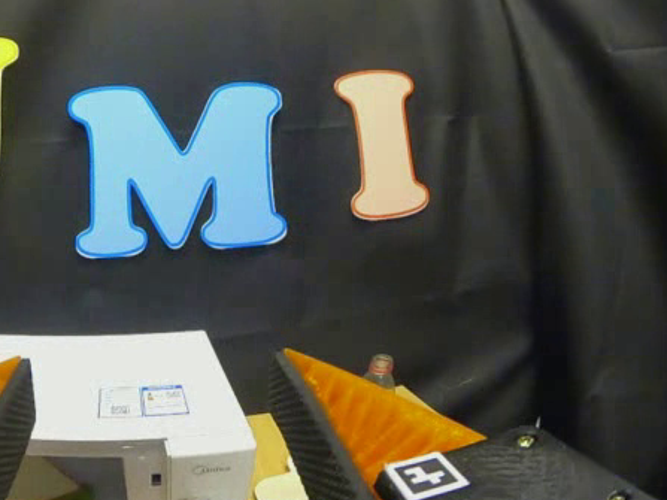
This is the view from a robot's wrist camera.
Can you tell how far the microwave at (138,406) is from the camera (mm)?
About 431 mm.

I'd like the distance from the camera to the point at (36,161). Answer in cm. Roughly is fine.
Its depth is about 59 cm.

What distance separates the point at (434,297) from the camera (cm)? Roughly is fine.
I'd say 99 cm.

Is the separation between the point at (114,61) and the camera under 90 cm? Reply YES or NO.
YES

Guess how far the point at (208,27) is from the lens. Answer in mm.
685 mm.

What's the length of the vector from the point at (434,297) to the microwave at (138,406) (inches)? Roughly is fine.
About 27 in.

